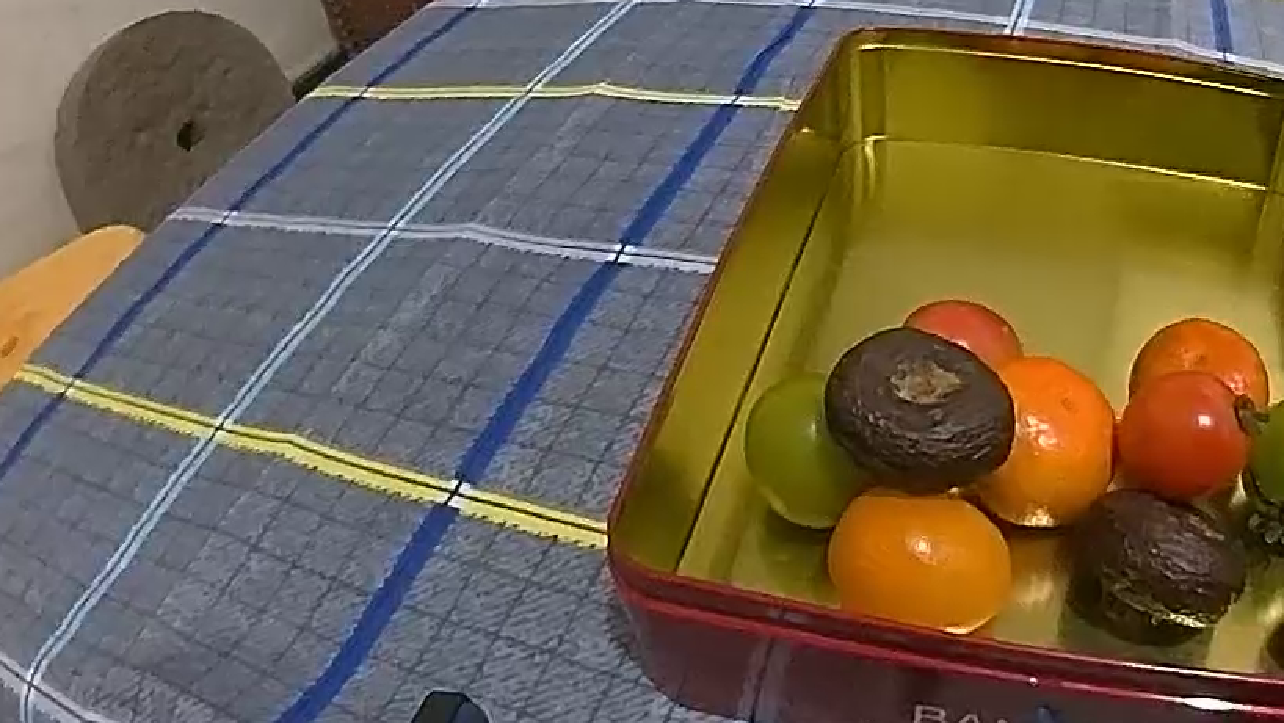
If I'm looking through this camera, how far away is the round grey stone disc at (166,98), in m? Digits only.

1.297

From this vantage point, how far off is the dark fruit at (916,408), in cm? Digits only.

19.2

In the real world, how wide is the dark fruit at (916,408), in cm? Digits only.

3.9

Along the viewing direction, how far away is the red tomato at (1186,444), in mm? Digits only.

197

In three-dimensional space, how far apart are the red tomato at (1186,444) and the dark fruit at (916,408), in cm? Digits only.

6.3

